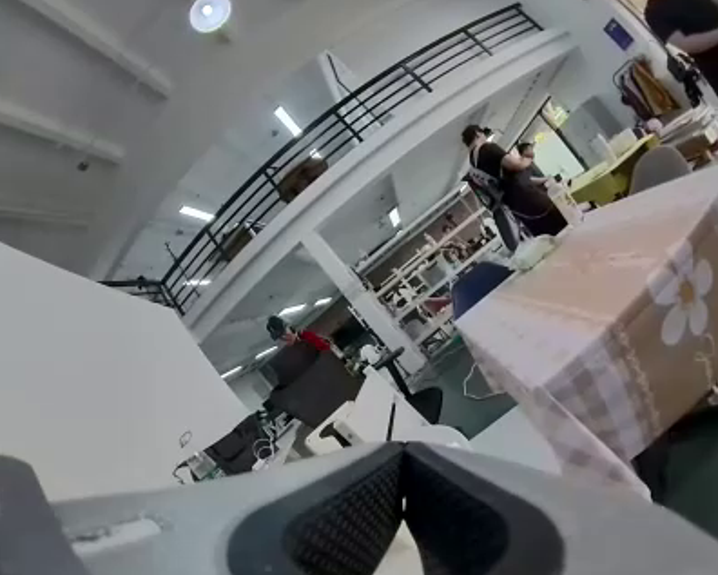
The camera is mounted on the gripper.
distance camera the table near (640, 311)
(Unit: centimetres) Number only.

26.7

